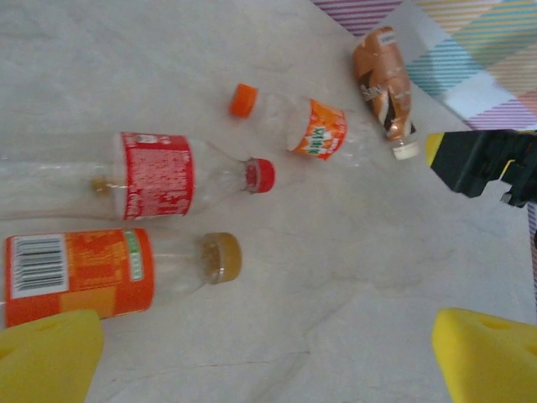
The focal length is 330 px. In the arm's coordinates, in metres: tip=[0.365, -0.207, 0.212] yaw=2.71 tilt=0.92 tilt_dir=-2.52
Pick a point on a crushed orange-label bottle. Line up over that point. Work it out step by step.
Crushed orange-label bottle: pixel (315, 129)
Where the gripper would land: (139, 316)
Error right in the image ≈ 0.139 m
Error up in the image ≈ 0.166 m
Image right, in the arm's axes = (cos(yaw), sin(yaw)) = (cos(2.71), sin(2.71)) = (-0.908, 0.418)
Image up, in the arm's axes = (-sin(yaw), cos(yaw)) = (-0.418, -0.908)
Move = error right · image right + error up · image up = 0.139 · (-0.908, 0.418) + 0.166 · (-0.418, -0.908) = (-0.196, -0.093) m
Goal = tip + move = (0.365, -0.207) + (-0.196, -0.093) = (0.169, -0.300) m
Length of the move = √((-0.196)² + (-0.093)²) = 0.217 m
Already lined up (within 0.02 m)? 0.217 ≥ 0.02, so no
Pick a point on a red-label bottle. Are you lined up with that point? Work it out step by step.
Red-label bottle: pixel (155, 174)
Where the gripper would land: (139, 316)
Error right in the image ≈ -0.005 m, after correcting for the viewing angle (in raw pixels, the point is right of the landing spot)
Error up in the image ≈ 0.089 m
Image right, in the arm's axes = (cos(yaw), sin(yaw)) = (cos(2.71), sin(2.71)) = (-0.908, 0.418)
Image up, in the arm's axes = (-sin(yaw), cos(yaw)) = (-0.418, -0.908)
Move = error right · image right + error up · image up = -0.005 · (-0.908, 0.418) + 0.089 · (-0.418, -0.908) = (-0.033, -0.083) m
Goal = tip + move = (0.365, -0.207) + (-0.033, -0.083) = (0.332, -0.290) m
Length of the move = √((-0.033)² + (-0.083)²) = 0.089 m
Lined up (within 0.02 m)? 0.089 ≥ 0.02, so no
